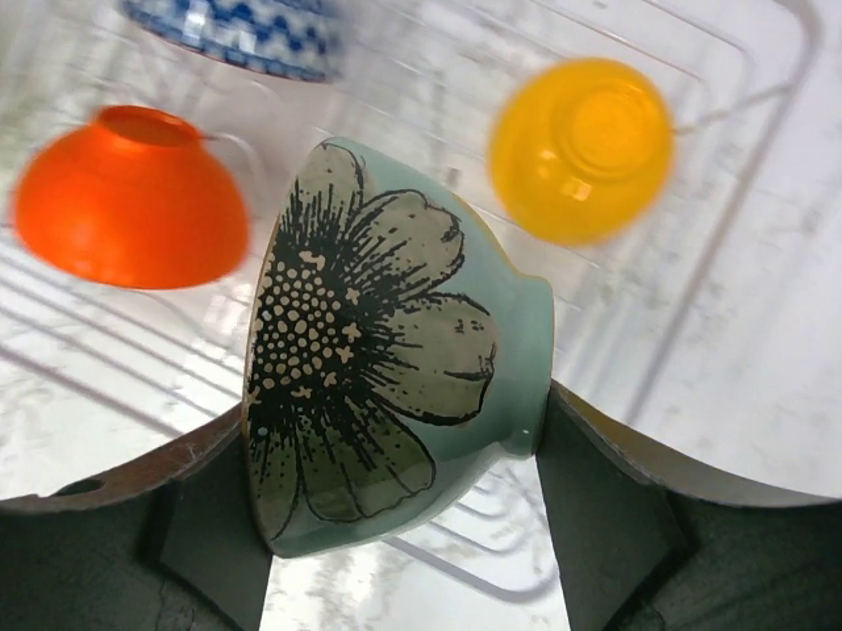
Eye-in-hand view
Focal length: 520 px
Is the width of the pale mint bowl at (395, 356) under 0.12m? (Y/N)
Y

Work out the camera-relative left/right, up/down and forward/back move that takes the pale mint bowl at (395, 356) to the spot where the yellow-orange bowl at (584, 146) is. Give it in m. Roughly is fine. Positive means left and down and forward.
[-0.09, -0.10, +0.16]

